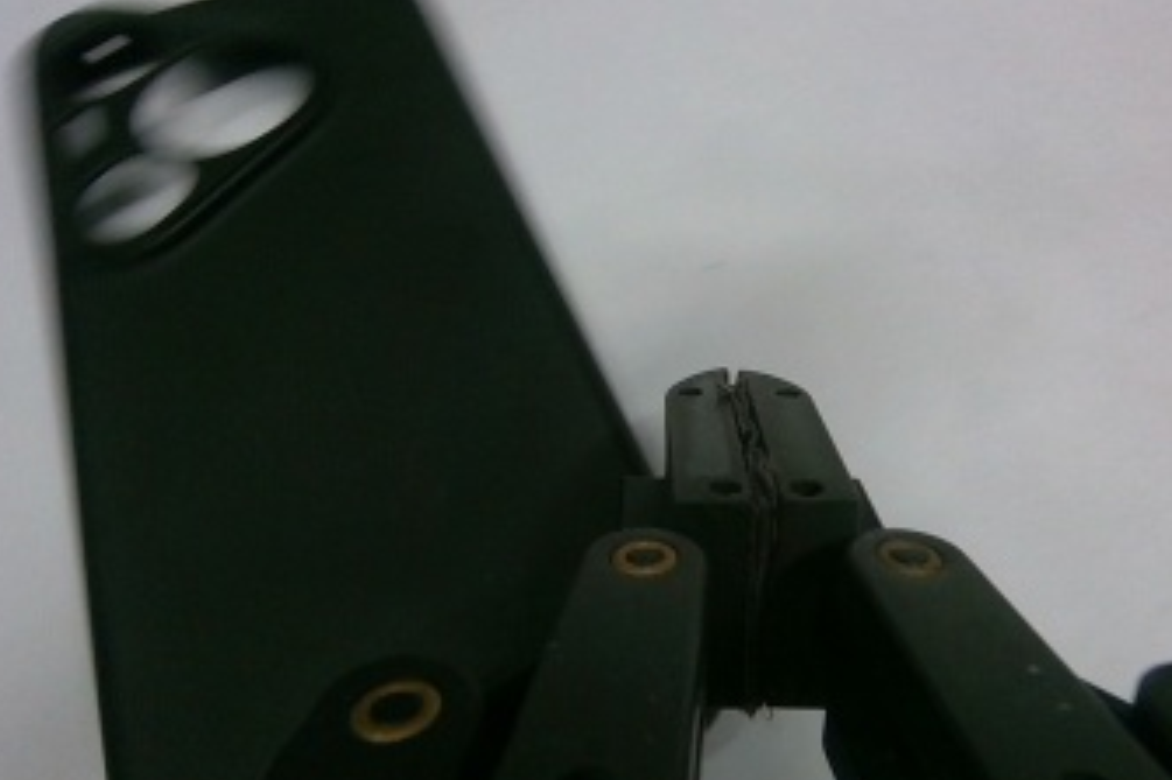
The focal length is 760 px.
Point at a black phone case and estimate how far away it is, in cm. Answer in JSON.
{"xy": [355, 449], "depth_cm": 10.4}
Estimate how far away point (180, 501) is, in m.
0.10
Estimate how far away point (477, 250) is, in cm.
12.5
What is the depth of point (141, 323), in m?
0.11
